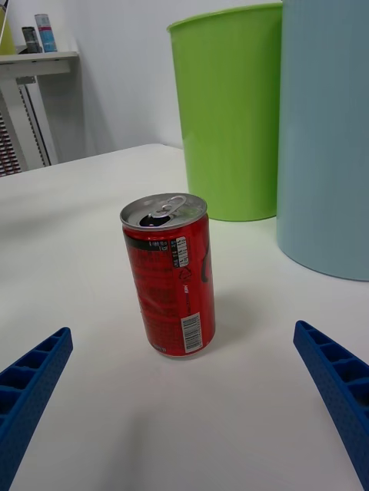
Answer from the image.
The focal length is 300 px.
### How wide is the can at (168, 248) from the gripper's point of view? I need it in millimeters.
48 millimeters

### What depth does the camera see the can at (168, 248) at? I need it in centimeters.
16.4 centimeters

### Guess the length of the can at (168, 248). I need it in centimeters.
10.9 centimeters

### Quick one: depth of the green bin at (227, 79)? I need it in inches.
12.2 inches

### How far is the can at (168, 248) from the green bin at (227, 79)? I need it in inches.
9.2 inches

